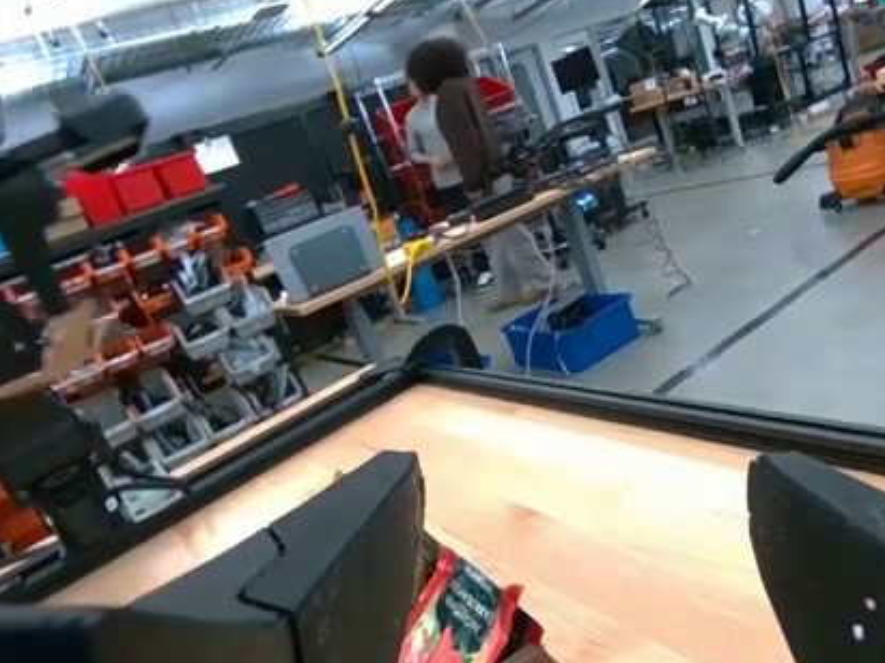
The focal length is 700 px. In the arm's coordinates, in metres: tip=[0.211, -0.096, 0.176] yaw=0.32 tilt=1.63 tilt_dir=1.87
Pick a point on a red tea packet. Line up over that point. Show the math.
Red tea packet: at (464, 610)
Where the gripper would land: below the picture
Gap right in the picture ~ -0.083 m
Gap up in the picture ~ 0.155 m
Picture right, in the arm's axes = (cos(yaw), sin(yaw)) = (cos(0.32), sin(0.32)) = (0.949, 0.315)
Picture up, in the arm's axes = (-sin(yaw), cos(yaw)) = (-0.315, 0.949)
Move = gap right * picture right + gap up * picture up = -0.083 * (0.949, 0.315) + 0.155 * (-0.315, 0.949) = (-0.128, 0.121) m
Target = tip + move = (0.211, -0.096) + (-0.128, 0.121) = (0.083, 0.025) m
Distance to move = sqrt((-0.128)**2 + 0.121**2) = 0.176 m
Lined up already (within 0.02 m)? 0.176 >= 0.02, so no
